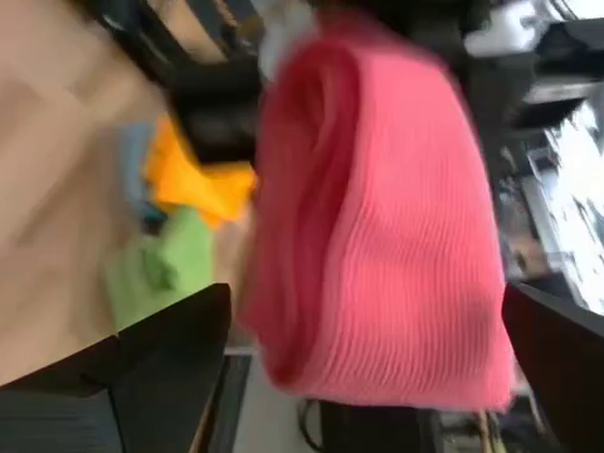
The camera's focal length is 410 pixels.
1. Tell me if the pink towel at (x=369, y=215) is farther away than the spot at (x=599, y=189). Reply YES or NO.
NO
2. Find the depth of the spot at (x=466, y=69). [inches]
About 5.5 in
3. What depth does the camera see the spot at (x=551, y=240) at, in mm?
About 4152 mm
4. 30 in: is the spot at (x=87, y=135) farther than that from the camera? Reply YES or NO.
NO
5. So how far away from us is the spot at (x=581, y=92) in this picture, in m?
About 0.172 m
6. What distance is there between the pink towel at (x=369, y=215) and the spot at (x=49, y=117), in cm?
About 37.6 cm
